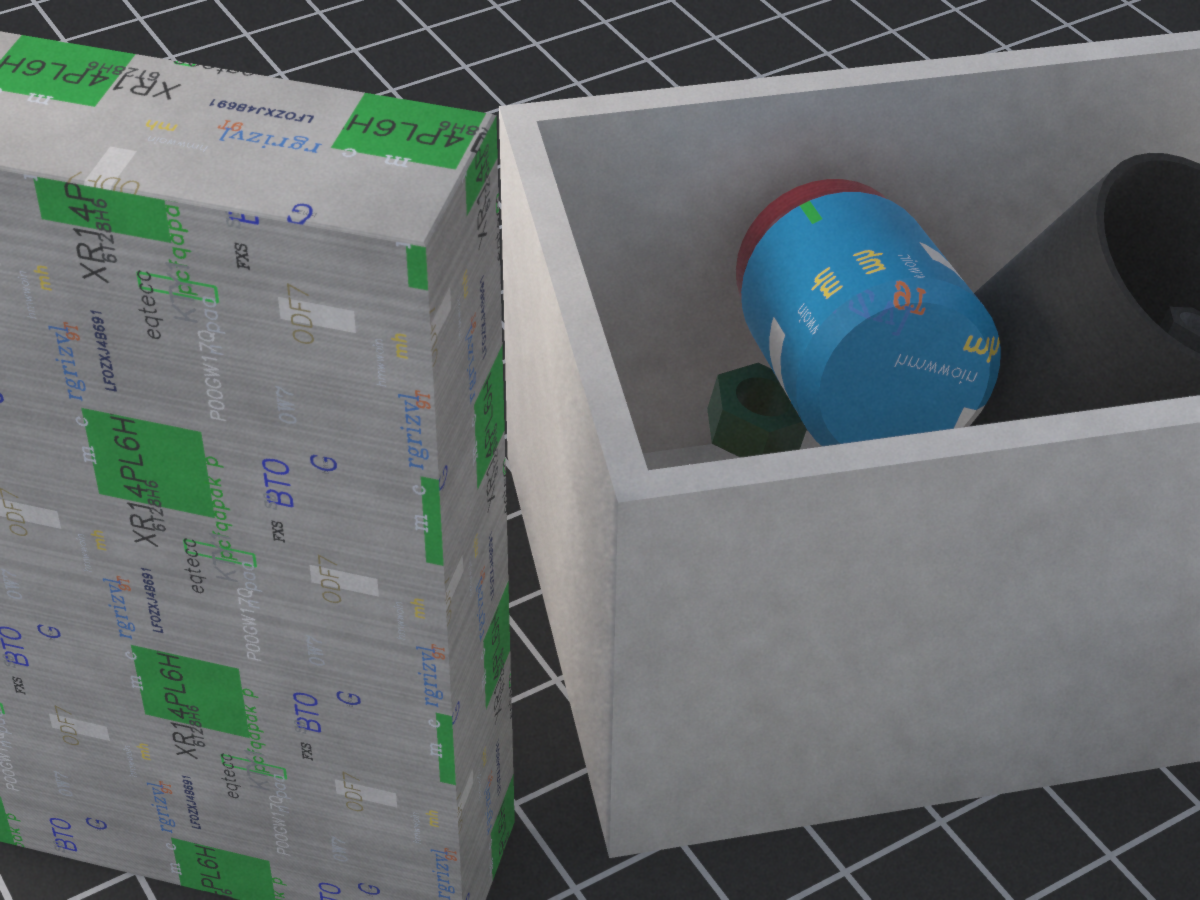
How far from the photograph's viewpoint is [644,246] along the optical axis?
0.80 meters

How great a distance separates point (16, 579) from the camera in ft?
2.06

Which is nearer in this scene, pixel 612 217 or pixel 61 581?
pixel 61 581

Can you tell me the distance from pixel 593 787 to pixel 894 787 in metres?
0.10

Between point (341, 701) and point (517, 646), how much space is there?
0.582ft

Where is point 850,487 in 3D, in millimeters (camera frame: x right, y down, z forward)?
(73, 11, 628)

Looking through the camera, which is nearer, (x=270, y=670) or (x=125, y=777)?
(x=270, y=670)

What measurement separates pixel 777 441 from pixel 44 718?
0.27m

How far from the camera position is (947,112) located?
0.78 meters

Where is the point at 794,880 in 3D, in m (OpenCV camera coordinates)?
(0.065, 0.145, 0.724)

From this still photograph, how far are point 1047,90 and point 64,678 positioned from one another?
1.325 feet

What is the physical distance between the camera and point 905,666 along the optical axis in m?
0.69

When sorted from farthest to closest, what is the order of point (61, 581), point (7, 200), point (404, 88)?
point (404, 88), point (61, 581), point (7, 200)

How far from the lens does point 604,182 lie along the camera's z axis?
772 mm

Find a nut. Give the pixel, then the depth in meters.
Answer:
[753,413], 0.758 meters

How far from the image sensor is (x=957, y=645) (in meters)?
0.69

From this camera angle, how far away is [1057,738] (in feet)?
2.41

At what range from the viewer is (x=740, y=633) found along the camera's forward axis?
0.66 meters
